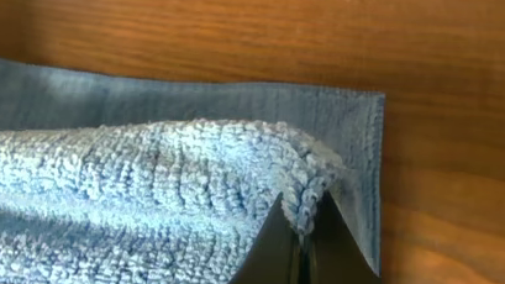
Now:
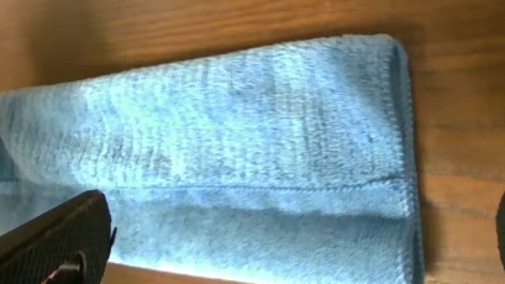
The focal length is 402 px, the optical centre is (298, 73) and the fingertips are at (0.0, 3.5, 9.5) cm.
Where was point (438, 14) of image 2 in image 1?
[393, 65]
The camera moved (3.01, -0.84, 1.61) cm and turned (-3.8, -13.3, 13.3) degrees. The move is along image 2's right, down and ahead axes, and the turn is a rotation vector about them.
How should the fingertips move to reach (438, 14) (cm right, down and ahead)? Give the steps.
Match in image 1: (393, 65)
Lens distortion: small
Corrected for the turn = (393, 65) rotated by (3.8, 13.3, -13.3) degrees = (491, 1)
Parallax in x = 491 - 438 = 53 px
Pixels from centre = 491 - 298 = 193 px
Depth = (focal length * move right - pixels from centre * move ahead) / parallax = (402 * 3.01 - 193 * 1.61) / 53 = (1210.02 - 310.73) / 53 = 899.29 / 53 = 17.0 cm
Right of the camera = (x - centre x) * depth / focal length = (438 - 298) * 17.0 / 402 = 5.9 cm
Down from the camera = (y - centre y) * depth / focal length = (14 - 73) * 17.0 / 402 = -2.5 cm
From the fingertips = (right, down, depth) - fingertips = (5.9, -2.5, 17.0) - (0.0, 3.5, 9.5) = (5.9, -6.0, 7.5) cm
Is that point where the fingertips would close? no
